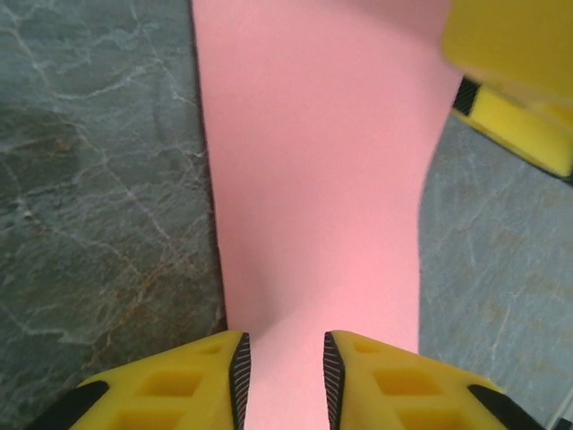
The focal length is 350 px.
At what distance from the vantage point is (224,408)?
0.222 feet

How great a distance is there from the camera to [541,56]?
5.5 centimetres

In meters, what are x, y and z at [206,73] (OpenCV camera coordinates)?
(-0.018, -0.034, 0.084)

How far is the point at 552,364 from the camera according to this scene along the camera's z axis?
12.65 inches

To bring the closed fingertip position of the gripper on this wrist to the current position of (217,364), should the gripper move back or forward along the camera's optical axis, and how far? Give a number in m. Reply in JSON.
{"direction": "back", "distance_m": 0.023}

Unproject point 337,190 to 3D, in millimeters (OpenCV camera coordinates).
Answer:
(18, -8, 116)

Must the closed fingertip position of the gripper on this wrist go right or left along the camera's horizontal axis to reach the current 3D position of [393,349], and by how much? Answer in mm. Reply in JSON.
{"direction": "right", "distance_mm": 23}

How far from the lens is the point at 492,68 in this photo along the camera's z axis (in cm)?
6.1

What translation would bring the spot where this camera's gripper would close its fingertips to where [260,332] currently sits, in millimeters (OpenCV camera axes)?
(-7, -1, 9)

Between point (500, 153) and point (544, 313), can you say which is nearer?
point (500, 153)

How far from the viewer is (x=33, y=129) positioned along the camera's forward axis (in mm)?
64

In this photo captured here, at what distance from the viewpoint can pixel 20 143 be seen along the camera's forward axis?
63 millimetres

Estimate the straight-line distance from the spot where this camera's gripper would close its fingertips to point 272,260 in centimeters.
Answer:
2.4

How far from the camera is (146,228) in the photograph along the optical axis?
3.12 inches

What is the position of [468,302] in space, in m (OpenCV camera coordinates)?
(0.102, 0.047, 0.192)

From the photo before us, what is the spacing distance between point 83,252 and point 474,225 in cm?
18.3

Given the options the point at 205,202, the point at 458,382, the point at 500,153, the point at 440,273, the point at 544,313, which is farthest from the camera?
the point at 544,313

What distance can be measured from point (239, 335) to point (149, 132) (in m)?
0.052

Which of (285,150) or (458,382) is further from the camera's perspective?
(285,150)

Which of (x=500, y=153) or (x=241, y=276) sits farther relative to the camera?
(x=500, y=153)

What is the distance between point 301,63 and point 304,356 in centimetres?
9.1

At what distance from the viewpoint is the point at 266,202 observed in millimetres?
99

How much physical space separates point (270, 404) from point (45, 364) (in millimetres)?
65

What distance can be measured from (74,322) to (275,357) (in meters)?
0.058

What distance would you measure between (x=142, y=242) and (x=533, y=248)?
0.272m

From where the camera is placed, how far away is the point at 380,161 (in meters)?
0.129

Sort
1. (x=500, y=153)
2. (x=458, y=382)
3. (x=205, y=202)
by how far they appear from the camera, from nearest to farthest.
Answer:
(x=458, y=382) < (x=205, y=202) < (x=500, y=153)
